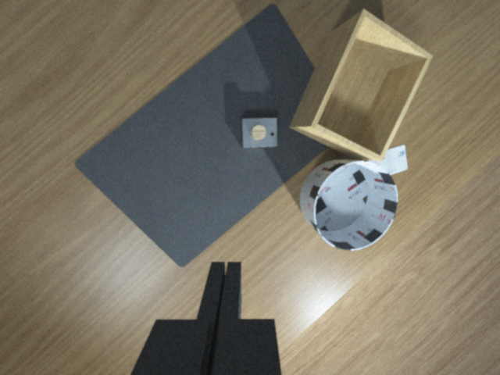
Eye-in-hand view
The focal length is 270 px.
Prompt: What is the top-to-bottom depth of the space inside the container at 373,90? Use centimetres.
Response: 8.9

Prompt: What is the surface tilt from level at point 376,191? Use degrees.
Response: 85

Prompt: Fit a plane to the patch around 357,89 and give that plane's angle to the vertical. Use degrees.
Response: 90

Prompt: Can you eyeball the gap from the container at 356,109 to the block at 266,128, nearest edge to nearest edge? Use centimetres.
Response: 3.1

